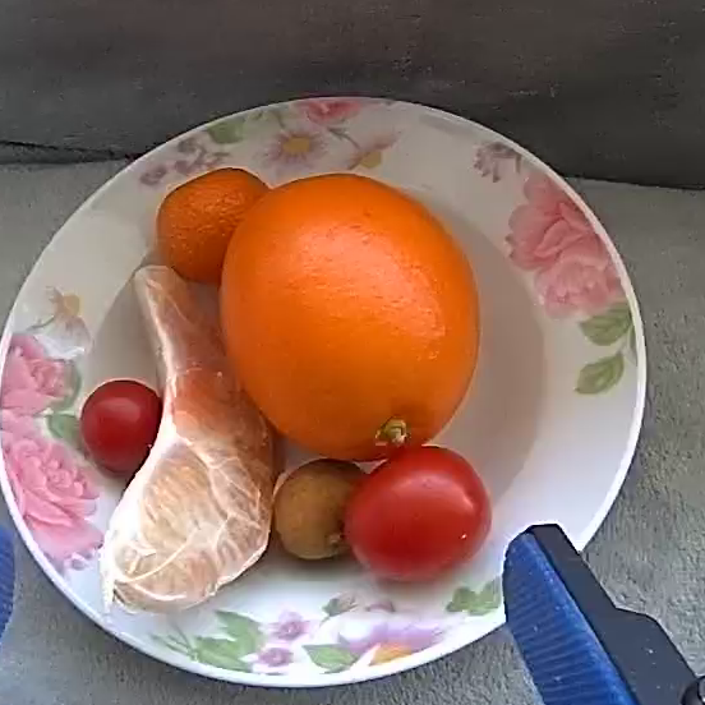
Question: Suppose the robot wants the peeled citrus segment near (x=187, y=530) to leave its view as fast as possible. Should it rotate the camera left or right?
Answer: Right.

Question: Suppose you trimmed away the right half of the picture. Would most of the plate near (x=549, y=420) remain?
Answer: No.

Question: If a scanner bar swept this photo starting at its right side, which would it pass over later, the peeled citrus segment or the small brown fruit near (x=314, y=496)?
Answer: The peeled citrus segment.

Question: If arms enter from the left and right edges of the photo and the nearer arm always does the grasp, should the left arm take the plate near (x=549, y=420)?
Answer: No.

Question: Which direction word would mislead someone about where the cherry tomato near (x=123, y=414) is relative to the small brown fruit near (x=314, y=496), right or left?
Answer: Right.

